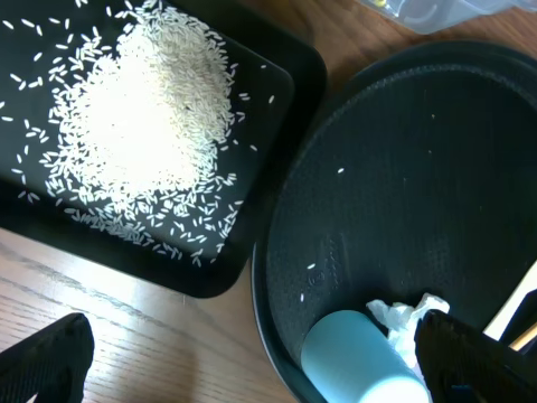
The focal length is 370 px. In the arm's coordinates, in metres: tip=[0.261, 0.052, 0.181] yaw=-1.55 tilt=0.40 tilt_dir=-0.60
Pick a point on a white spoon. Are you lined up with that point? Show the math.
White spoon: pixel (533, 279)
Going straight down, the gripper lands at: (194, 213)
Gap right in the picture ~ 0.331 m
Gap up in the picture ~ -0.074 m
Picture right, in the arm's axes = (cos(yaw), sin(yaw)) = (cos(-1.55), sin(-1.55)) = (0.021, -1.000)
Picture up, in the arm's axes = (-sin(yaw), cos(yaw)) = (1.000, 0.021)
Move = gap right * picture right + gap up * picture up = 0.331 * (0.021, -1.000) + (-0.074) * (1.000, 0.021) = (-0.067, -0.333) m
Target = tip + move = (0.261, 0.052) + (-0.067, -0.333) = (0.194, -0.281) m
Distance to move = sqrt((-0.067)**2 + (-0.333)**2) = 0.340 m
Lined up (within 0.02 m)? 0.340 >= 0.02, so no
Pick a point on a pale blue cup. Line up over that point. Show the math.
Pale blue cup: pixel (354, 358)
Going straight down, the gripper lands at: (194, 213)
Gap right in the picture ~ 0.104 m
Gap up in the picture ~ -0.094 m
Picture right, in the arm's axes = (cos(yaw), sin(yaw)) = (cos(-1.55), sin(-1.55)) = (0.021, -1.000)
Picture up, in the arm's axes = (-sin(yaw), cos(yaw)) = (1.000, 0.021)
Move = gap right * picture right + gap up * picture up = 0.104 * (0.021, -1.000) + (-0.094) * (1.000, 0.021) = (-0.092, -0.106) m
Target = tip + move = (0.261, 0.052) + (-0.092, -0.106) = (0.169, -0.054) m
Distance to move = sqrt((-0.092)**2 + (-0.106)**2) = 0.140 m
Lined up before the move (within 0.02 m)? 0.140 >= 0.02, so no
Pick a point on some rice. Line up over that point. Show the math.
Rice: pixel (147, 112)
Going straight down, the gripper lands at: (194, 213)
Gap right in the picture ~ -0.032 m
Gap up in the picture ~ 0.074 m
Picture right, in the arm's axes = (cos(yaw), sin(yaw)) = (cos(-1.55), sin(-1.55)) = (0.021, -1.000)
Picture up, in the arm's axes = (-sin(yaw), cos(yaw)) = (1.000, 0.021)
Move = gap right * picture right + gap up * picture up = -0.032 * (0.021, -1.000) + 0.074 * (1.000, 0.021) = (0.073, 0.034) m
Target = tip + move = (0.261, 0.052) + (0.073, 0.034) = (0.334, 0.086) m
Distance to move = sqrt(0.073**2 + 0.034**2) = 0.081 m
Lined up before the move (within 0.02 m)? 0.081 >= 0.02, so no
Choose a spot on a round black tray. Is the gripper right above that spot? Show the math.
Round black tray: pixel (432, 168)
Going straight down, the gripper lands at: (194, 213)
Gap right in the picture ~ 0.207 m
Gap up in the picture ~ 0.035 m
Picture right, in the arm's axes = (cos(yaw), sin(yaw)) = (cos(-1.55), sin(-1.55)) = (0.021, -1.000)
Picture up, in the arm's axes = (-sin(yaw), cos(yaw)) = (1.000, 0.021)
Move = gap right * picture right + gap up * picture up = 0.207 * (0.021, -1.000) + 0.035 * (1.000, 0.021) = (0.039, -0.206) m
Target = tip + move = (0.261, 0.052) + (0.039, -0.206) = (0.300, -0.154) m
Distance to move = sqrt(0.039**2 + (-0.206)**2) = 0.210 m
Lined up (within 0.02 m)? 0.210 >= 0.02, so no
